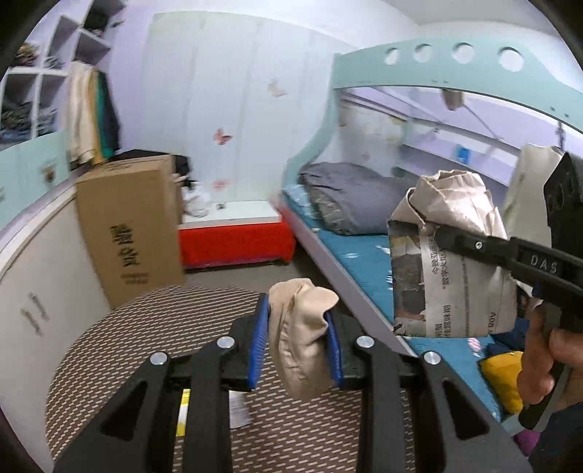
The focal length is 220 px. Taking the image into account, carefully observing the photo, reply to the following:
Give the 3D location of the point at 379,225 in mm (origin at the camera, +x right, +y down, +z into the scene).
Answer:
(540, -108, 1321)

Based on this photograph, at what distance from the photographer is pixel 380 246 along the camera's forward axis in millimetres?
1255

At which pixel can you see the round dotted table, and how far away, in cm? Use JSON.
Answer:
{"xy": [153, 327], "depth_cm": 30.2}

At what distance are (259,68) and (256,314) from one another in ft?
5.386

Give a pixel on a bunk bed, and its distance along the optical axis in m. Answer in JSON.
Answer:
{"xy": [364, 254], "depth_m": 1.148}

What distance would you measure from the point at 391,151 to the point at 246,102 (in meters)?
1.401

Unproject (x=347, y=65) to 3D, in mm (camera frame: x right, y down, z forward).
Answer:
(383, -1244, 1171)

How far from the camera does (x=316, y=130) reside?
1567mm

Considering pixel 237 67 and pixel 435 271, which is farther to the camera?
pixel 237 67

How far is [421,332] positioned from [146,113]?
1.670 metres

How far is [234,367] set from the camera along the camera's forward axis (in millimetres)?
69

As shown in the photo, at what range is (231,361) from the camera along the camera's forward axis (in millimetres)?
71

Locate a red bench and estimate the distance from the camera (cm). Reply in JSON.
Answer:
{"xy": [233, 239], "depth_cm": 139.7}

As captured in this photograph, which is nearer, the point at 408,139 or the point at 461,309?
the point at 461,309

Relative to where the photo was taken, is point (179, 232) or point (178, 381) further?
point (179, 232)

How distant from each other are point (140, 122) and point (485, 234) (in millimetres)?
1679

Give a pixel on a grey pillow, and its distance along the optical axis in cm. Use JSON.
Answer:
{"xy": [346, 196], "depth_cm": 127.2}

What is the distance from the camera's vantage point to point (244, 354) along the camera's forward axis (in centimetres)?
7.5

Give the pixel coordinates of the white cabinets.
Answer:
(43,291)

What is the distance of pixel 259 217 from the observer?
4.780ft

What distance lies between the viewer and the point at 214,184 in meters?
1.516

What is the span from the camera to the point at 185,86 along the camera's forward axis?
3.501ft

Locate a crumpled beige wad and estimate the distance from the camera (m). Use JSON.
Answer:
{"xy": [302, 338], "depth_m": 0.099}
